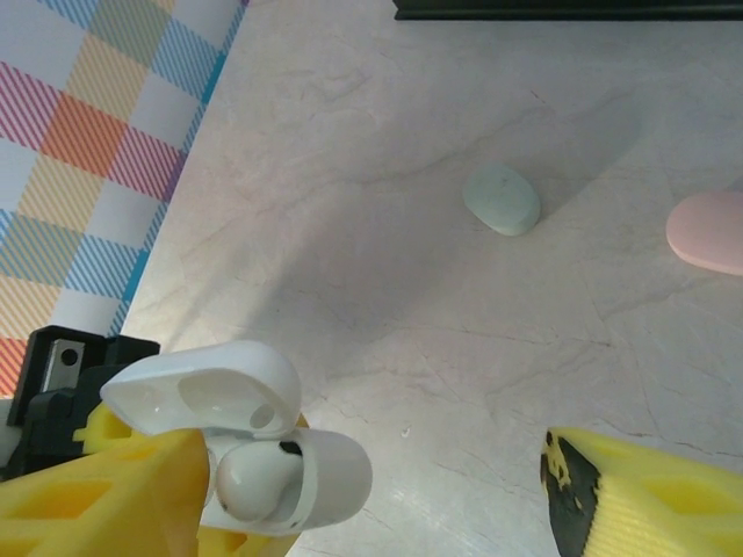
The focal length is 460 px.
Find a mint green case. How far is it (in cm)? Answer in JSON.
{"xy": [500, 201], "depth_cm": 32.3}
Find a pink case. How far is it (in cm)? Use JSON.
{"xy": [708, 233], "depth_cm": 24.4}
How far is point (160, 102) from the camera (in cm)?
69.7
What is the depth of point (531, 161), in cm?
34.4
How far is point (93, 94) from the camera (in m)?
0.632
